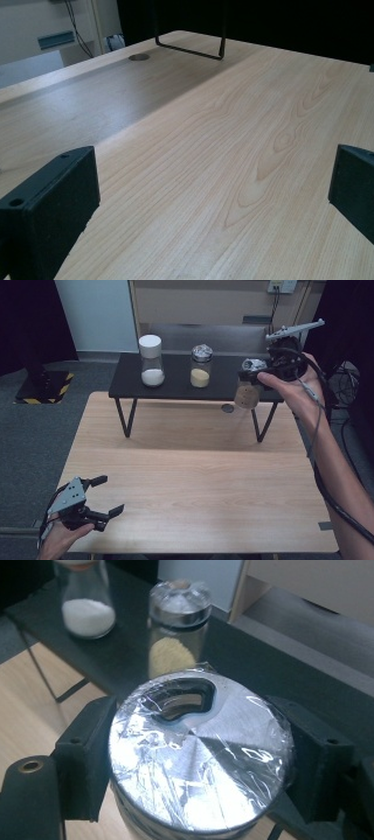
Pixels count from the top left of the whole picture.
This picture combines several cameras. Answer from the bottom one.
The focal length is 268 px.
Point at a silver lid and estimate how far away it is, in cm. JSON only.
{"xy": [201, 749], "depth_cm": 7.9}
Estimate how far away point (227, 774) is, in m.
0.075
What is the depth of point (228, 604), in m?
1.790
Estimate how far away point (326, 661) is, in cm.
166.0
